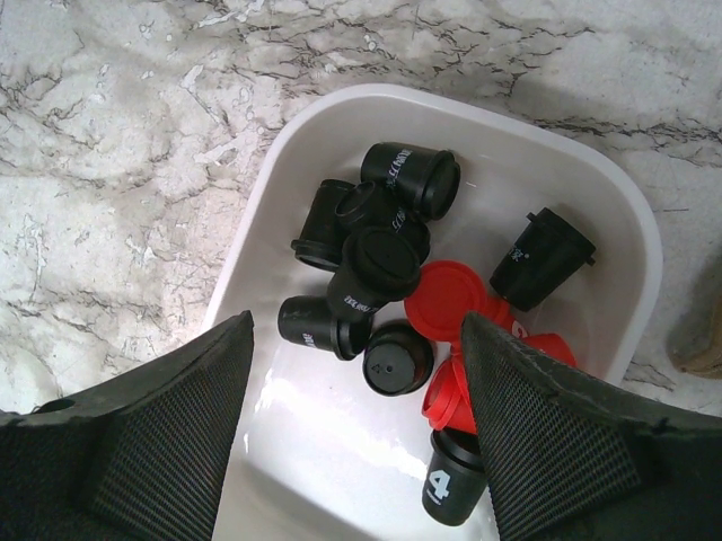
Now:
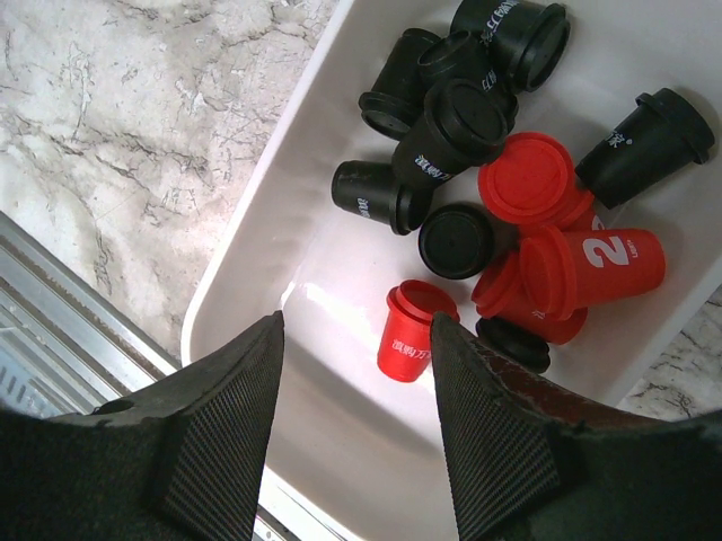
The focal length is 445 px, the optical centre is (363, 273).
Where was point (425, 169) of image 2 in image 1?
[355, 306]
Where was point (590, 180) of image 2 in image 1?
[503, 291]
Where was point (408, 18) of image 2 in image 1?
[324, 169]
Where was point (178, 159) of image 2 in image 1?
[134, 309]
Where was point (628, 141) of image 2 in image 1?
[526, 255]
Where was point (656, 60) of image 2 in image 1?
[534, 184]
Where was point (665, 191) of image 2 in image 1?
[570, 287]
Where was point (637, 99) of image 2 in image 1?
[528, 217]
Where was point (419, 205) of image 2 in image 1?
[357, 333]
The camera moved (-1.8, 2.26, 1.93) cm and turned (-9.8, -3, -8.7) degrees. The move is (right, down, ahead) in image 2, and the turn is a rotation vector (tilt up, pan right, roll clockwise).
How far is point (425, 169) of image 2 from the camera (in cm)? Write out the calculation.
Match in image 1: (355, 306)
Lens distortion: small
Corrected for the turn = (355, 306) rotated by (9.8, 3, 8.7) degrees = (379, 230)
Parallax in y = 230 − 169 = 61 px
Pixels from centre = 230 − 273 = -43 px
Depth = (focal length × move down − pixels from centre × move ahead) ÷ parallax = (445 × 2.26 − (-43) × 1.93) ÷ 61 = (1005.7 − (-82.99)) ÷ 61 = 1088.69 ÷ 61 = 17.8 cm
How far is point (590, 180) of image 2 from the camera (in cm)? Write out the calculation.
Match in image 1: (503, 291)
Lens distortion: small
Corrected for the turn = (503, 291) rotated by (9.8, 3, 8.7) degrees = (531, 238)
Parallax in x = 531 − 590 = -59 px
Pixels from centre = 531 − 363 = 168 px
Depth = (focal length × move right − pixels from centre × move ahead) ÷ parallax = (445 × (-1.8) − 168 × 1.93) ÷ (-59) = (-801 − 324.24) ÷ (-59) = -1125.24 ÷ (-59) = 19.1 cm
